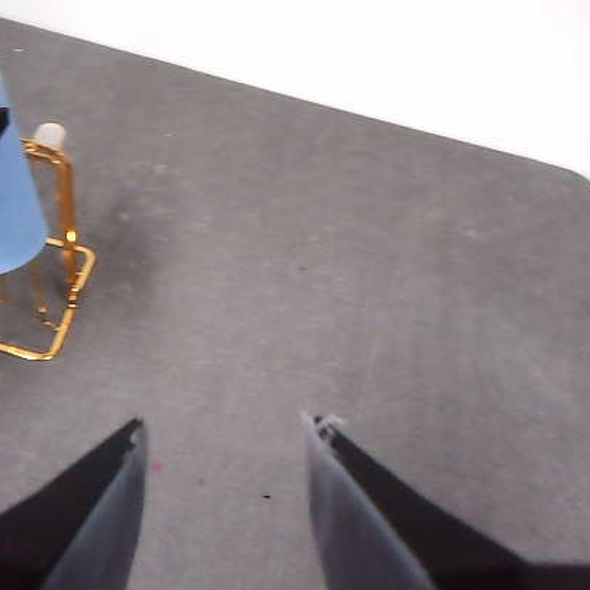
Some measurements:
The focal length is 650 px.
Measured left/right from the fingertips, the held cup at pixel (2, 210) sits 14.0 centimeters to the left.
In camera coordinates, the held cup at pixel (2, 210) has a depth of 39.2 centimeters.
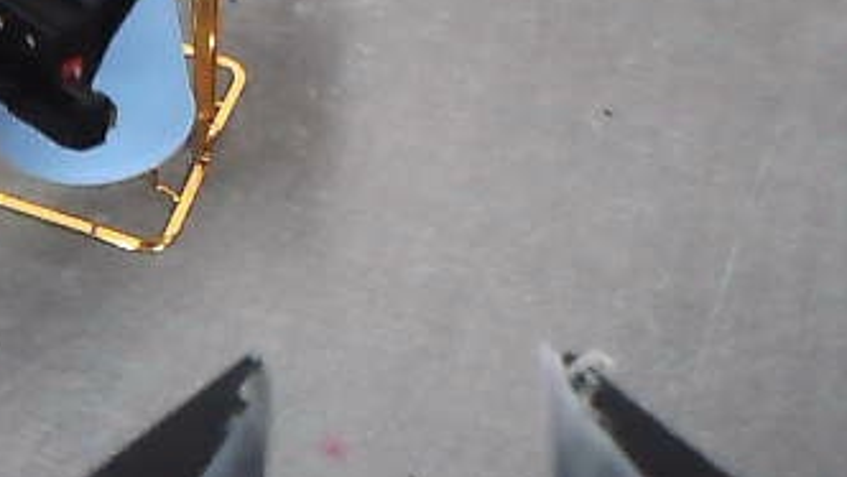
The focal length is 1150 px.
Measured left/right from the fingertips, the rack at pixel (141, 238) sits 13.5 centimeters to the left.
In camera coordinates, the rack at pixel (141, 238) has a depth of 54.4 centimeters.
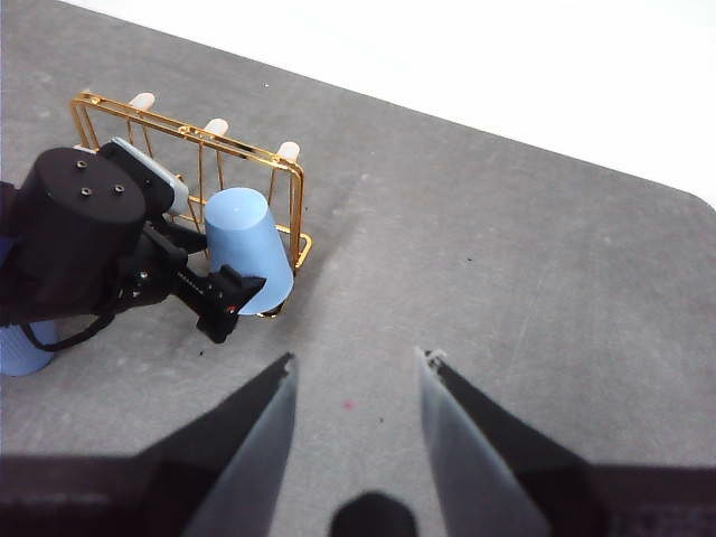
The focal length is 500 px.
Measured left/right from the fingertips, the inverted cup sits 10.5 centimeters to the left.
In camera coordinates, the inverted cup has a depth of 45.2 centimeters.
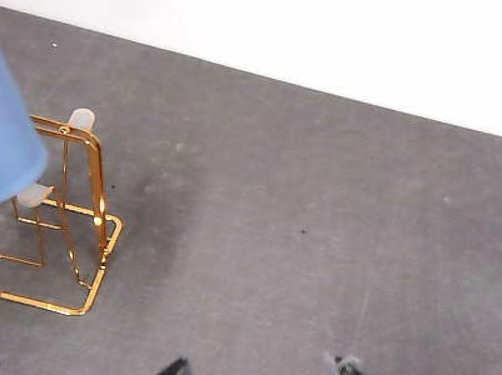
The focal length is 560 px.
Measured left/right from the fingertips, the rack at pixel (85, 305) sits 17.2 centimeters to the left.
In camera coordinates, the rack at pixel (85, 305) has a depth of 53.4 centimeters.
